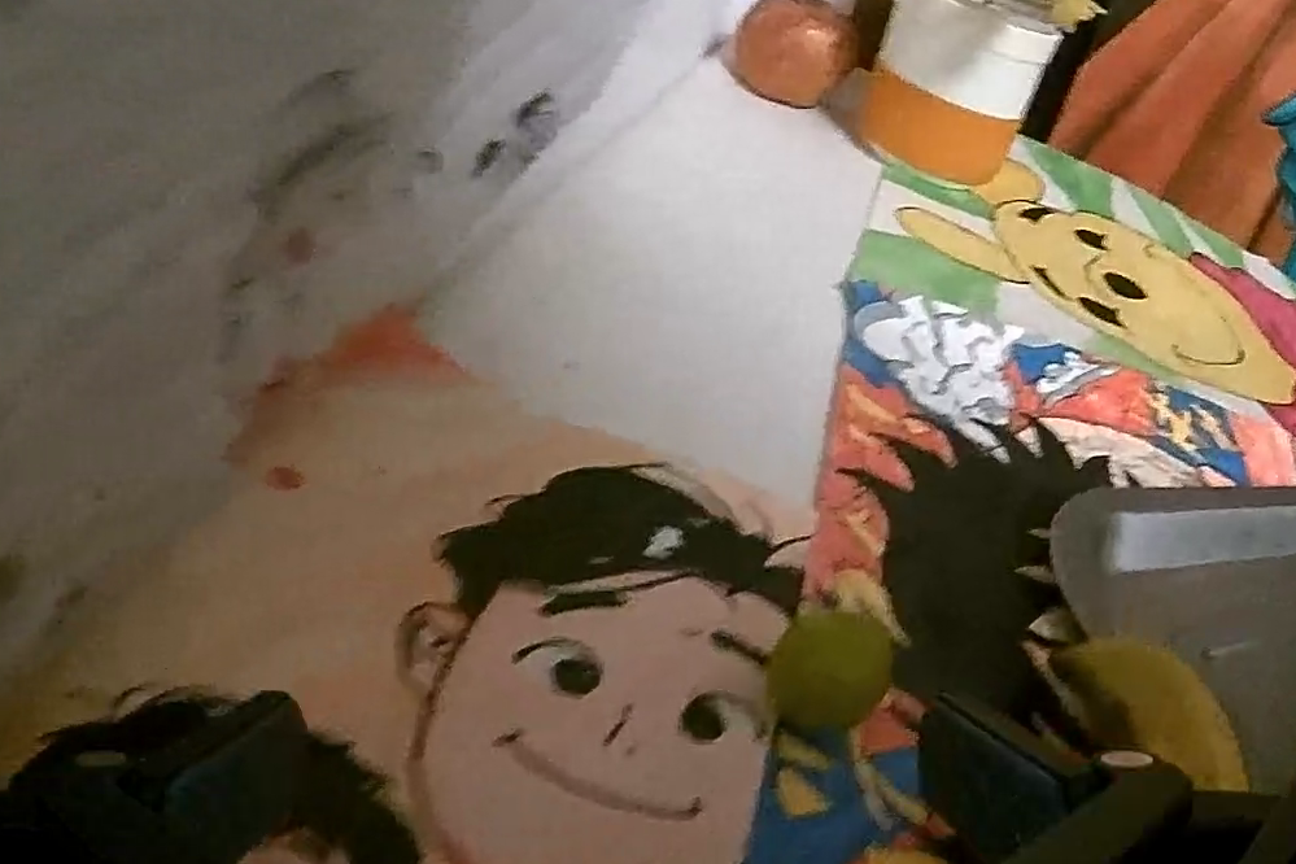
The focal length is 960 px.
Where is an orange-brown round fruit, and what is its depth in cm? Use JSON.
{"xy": [793, 47], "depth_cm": 44.9}
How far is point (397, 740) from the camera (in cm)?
17.5
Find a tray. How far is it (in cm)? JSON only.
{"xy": [1292, 596], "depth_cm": 26.1}
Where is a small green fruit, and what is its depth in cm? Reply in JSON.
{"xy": [832, 670], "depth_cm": 18.8}
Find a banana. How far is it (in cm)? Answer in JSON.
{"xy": [1143, 712], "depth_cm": 17.5}
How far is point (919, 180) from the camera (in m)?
0.445
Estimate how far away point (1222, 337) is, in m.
0.401
